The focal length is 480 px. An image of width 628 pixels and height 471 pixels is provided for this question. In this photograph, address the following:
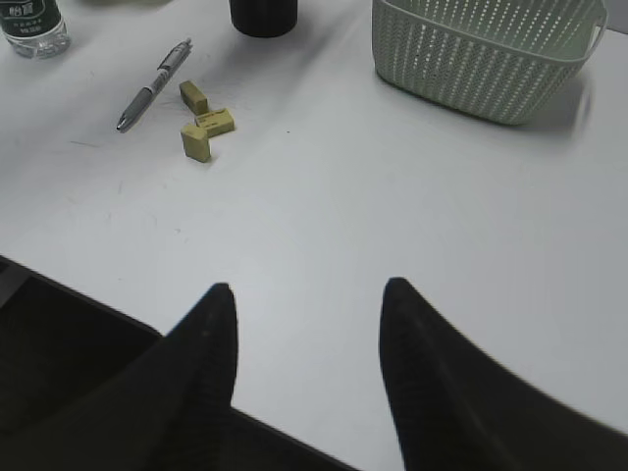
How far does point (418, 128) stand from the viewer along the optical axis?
0.475 meters

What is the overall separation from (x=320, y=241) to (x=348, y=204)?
0.151ft

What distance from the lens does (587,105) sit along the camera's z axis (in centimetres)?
50.5

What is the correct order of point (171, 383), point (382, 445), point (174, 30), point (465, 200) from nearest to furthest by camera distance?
point (171, 383) < point (382, 445) < point (465, 200) < point (174, 30)

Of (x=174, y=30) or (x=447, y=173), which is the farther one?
(x=174, y=30)

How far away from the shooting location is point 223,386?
0.340 ft

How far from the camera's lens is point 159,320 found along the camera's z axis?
35.1cm

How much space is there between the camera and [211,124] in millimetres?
450

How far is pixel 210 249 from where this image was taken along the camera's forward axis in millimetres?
386

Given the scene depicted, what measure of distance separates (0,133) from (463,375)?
1.611 ft

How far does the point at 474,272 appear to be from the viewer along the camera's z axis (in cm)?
38.4

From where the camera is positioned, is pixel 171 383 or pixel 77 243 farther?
pixel 77 243

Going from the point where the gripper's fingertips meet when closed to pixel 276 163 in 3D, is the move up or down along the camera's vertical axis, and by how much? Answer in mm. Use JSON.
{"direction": "up", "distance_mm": 75}

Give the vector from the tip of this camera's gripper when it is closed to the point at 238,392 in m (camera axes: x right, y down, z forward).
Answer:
(-0.050, 0.092, 0.203)

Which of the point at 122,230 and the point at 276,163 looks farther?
the point at 276,163

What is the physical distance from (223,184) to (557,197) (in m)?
0.297

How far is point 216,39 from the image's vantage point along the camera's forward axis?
1.767 feet

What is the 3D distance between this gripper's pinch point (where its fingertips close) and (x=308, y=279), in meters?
0.254

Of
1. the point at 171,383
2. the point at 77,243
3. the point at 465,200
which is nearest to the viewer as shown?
the point at 171,383

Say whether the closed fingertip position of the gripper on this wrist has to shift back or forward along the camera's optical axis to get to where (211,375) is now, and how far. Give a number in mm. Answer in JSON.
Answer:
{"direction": "back", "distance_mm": 27}

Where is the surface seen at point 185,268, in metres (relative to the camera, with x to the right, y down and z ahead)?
(-0.101, 0.039, 0.375)

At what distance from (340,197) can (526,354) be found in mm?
188

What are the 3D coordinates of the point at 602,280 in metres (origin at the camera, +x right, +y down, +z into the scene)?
(0.227, 0.050, 0.385)

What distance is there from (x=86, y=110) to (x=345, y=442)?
378 mm

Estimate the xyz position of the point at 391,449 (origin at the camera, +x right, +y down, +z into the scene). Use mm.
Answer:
(48, 147, 308)

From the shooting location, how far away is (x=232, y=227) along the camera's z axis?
399 millimetres

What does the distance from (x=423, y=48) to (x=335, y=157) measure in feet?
0.424
